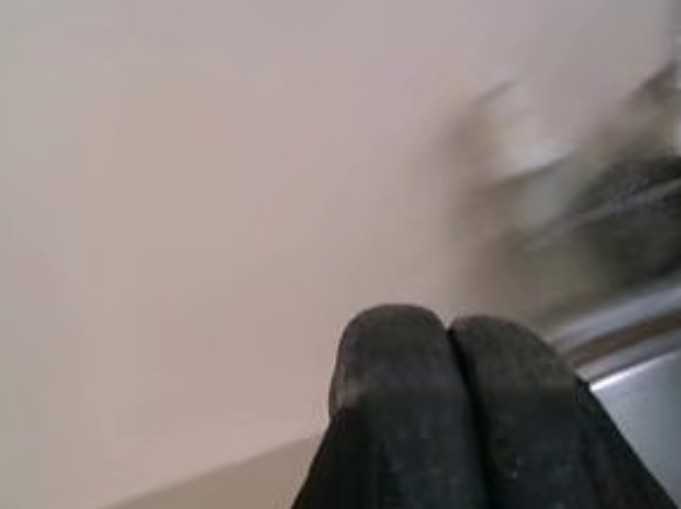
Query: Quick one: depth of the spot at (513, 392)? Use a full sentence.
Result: The depth of the spot at (513, 392) is 0.076 meters.
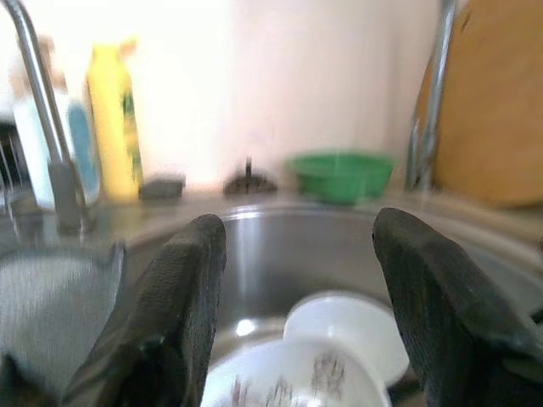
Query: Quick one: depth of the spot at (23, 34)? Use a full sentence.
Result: The depth of the spot at (23, 34) is 0.295 meters.
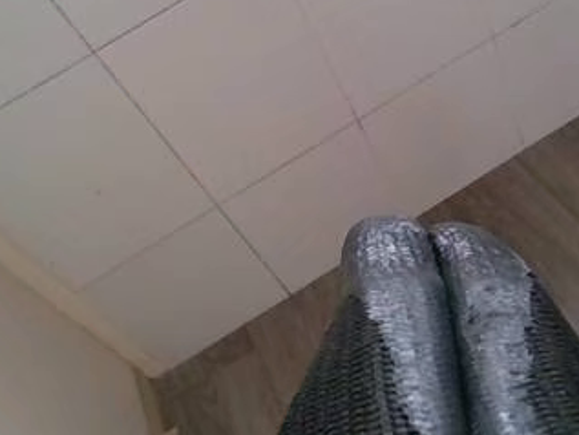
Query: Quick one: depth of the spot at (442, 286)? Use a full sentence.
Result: The depth of the spot at (442, 286) is 0.074 meters.
